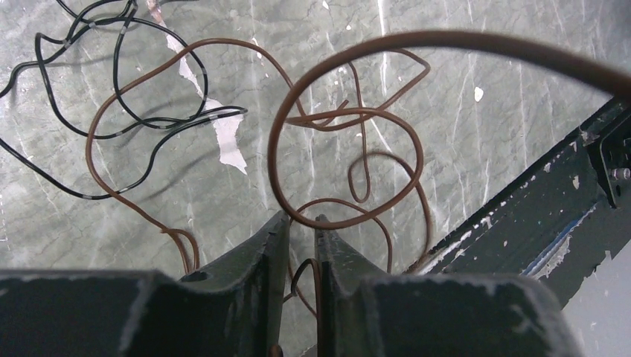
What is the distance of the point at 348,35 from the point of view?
0.183m

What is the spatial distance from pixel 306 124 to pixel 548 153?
0.217 metres

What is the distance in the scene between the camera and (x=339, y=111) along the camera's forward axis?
18.1 cm

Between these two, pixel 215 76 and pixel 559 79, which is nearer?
pixel 215 76

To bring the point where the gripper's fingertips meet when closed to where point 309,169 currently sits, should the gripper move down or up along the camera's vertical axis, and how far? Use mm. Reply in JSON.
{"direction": "up", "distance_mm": 24}

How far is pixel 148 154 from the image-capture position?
0.143m

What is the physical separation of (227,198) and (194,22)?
0.278 feet

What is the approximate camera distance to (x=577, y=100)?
275 millimetres

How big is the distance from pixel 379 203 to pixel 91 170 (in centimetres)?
14.7

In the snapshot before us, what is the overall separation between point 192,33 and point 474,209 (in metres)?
0.207

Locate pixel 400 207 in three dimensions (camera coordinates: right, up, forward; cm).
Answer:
(5.4, -1.7, 20.0)

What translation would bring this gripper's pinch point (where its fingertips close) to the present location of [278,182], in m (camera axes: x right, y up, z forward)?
(-0.013, 0.016, 0.018)

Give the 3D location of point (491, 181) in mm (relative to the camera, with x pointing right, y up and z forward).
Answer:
(129, 0, 233)

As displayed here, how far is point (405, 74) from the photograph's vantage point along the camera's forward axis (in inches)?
7.87

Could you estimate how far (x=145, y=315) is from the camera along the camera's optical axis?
1.23 inches

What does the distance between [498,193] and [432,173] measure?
0.066m

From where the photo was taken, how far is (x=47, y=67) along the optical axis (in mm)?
128

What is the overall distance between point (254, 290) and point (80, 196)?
11.0 centimetres

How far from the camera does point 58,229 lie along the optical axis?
0.130 metres

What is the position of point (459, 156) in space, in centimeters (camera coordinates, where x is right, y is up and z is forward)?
(9.9, 1.6, 22.0)

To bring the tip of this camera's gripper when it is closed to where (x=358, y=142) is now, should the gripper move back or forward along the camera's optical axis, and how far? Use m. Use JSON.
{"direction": "forward", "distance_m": 0.038}

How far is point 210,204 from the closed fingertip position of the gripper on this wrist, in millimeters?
45

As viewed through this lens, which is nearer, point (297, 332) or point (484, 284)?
point (484, 284)

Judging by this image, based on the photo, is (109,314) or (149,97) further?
(149,97)

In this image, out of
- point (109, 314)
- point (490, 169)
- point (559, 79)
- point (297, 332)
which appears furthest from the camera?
point (559, 79)

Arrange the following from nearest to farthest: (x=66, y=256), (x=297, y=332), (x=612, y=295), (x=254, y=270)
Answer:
(x=254, y=270) < (x=66, y=256) < (x=297, y=332) < (x=612, y=295)

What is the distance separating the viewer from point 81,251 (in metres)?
0.133
